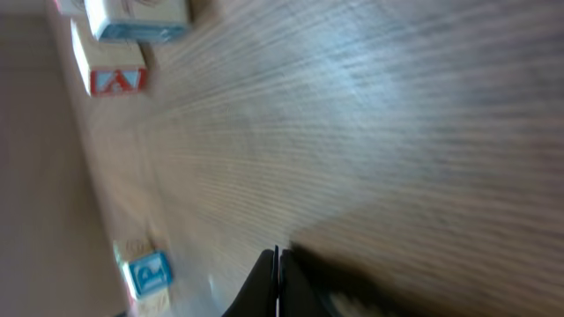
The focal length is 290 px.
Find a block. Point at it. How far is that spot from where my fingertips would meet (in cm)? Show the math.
Where the fingertips would meet: pixel (278, 262), depth ≈ 9.5 cm
Block: pixel (136, 20), depth ≈ 9.8 cm
Ahead = object depth - fingertip depth = 9.8 - 9.5 = 0.3 cm
Right of the fingertips ≈ -4.9 cm
Down from the fingertips ≈ -8.2 cm
Distance = √(ahead² + right² + down²) = √(0.3² + (-4.9)² + (-8.2)²) = 9.6 cm
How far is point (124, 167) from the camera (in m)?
0.290
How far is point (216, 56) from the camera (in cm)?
9.9
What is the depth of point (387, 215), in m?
0.061
